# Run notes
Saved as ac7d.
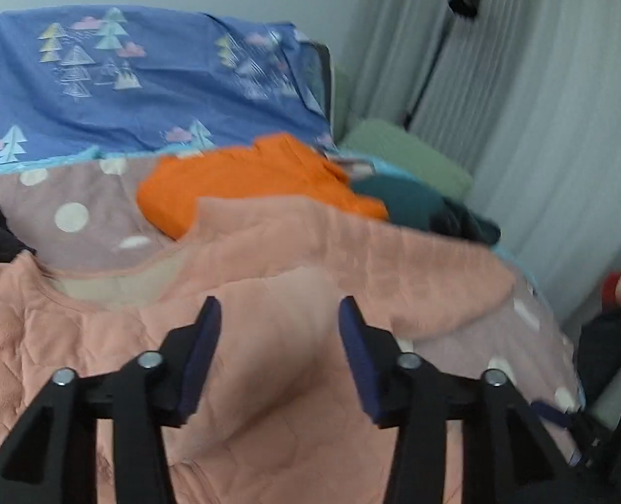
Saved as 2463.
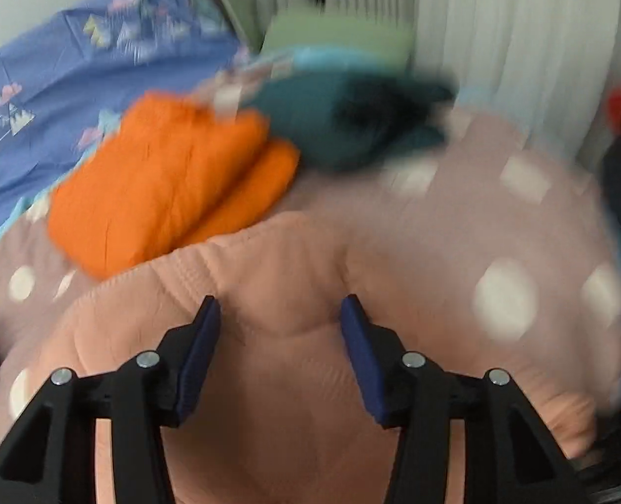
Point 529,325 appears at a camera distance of 9 in.
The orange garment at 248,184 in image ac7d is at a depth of 16 in.
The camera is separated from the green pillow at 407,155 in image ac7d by 42 in.
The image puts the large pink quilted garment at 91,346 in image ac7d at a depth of 8 in.
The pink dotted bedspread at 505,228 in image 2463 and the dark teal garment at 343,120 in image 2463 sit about 9 in from each other.
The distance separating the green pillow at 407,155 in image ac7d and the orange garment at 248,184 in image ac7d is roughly 34 in.
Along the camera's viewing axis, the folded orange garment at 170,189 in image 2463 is 10 in out.
